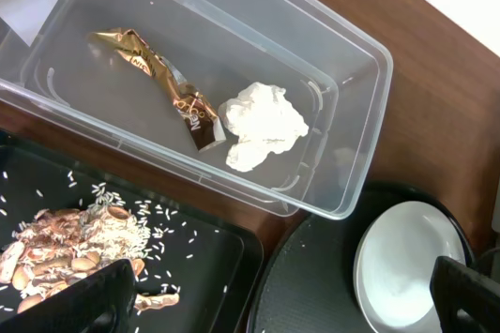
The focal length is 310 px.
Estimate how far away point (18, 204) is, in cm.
26.7
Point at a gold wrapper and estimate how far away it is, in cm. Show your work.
Pixel: (192, 105)
Opposite edges: (116, 28), (219, 142)
Size in the image = √((219 − 116)² + (142 − 28)²) = 154 px
Real size ≈ 13.8 cm
Distance from the camera = focal length × real size / size in the image = 310 × 13.8 / 154 = 27.8 cm
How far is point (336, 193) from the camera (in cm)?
29.9
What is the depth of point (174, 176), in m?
0.321
